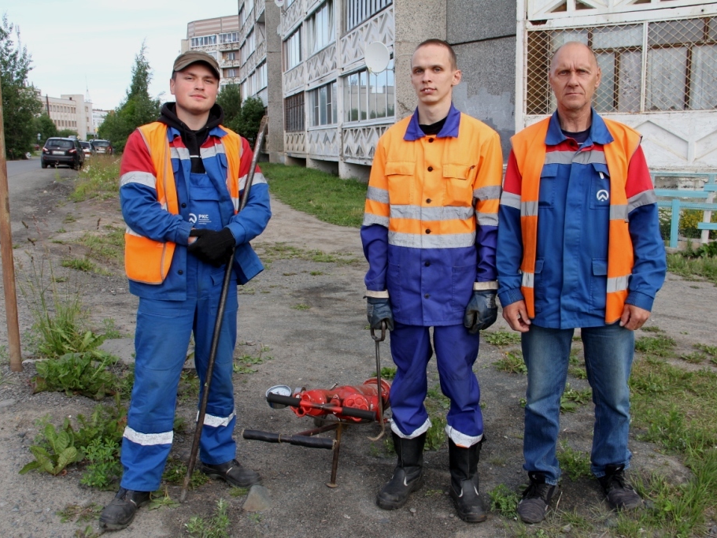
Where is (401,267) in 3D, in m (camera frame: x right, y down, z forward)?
(0.20, -0.01, 3.24)

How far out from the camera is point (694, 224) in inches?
425

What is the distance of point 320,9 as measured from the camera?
84.9ft

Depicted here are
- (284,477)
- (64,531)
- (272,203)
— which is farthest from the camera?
(272,203)

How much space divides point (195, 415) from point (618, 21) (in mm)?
11070

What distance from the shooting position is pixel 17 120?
49033 millimetres

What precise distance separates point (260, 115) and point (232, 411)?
39.3 m

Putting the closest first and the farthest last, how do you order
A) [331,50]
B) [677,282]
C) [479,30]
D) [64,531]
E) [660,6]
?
[64,531]
[677,282]
[660,6]
[479,30]
[331,50]

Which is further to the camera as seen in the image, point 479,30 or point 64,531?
point 479,30

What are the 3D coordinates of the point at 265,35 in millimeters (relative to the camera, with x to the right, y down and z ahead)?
(-5229, -13117, 38190)

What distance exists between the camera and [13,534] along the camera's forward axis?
3.04m

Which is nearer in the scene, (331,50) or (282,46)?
(331,50)

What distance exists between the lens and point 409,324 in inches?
127

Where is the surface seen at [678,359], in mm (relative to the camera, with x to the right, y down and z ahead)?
(2592, 732, 5468)

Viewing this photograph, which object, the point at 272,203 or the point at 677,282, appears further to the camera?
the point at 272,203

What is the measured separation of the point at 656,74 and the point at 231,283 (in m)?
11.2

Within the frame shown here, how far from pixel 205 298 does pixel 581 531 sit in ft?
6.76

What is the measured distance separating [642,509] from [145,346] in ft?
8.08

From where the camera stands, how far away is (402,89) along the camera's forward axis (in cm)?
1727

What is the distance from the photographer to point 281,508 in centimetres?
330

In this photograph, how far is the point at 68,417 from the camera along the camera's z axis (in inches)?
151

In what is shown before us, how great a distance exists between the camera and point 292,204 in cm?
1800

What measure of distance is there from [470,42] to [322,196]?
5718 millimetres
